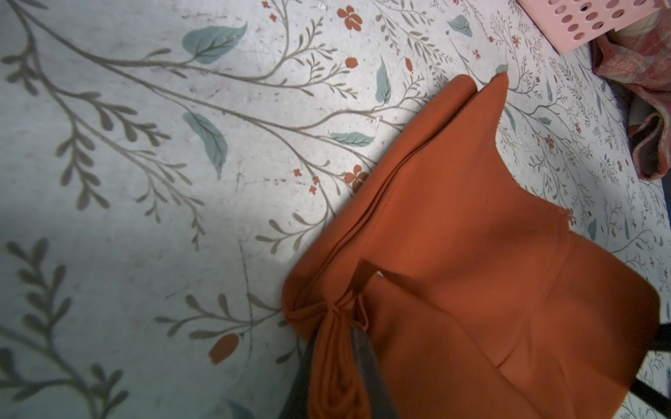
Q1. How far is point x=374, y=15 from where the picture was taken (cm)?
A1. 15.2 centimeters

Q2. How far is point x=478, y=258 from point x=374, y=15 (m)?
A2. 0.161 meters

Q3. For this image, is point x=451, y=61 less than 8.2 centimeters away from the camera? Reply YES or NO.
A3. NO

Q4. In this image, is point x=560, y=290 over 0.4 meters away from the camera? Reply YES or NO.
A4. NO

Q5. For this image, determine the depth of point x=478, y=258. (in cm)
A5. 14.8 centimeters

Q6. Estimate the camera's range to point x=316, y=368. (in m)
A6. 0.072 meters

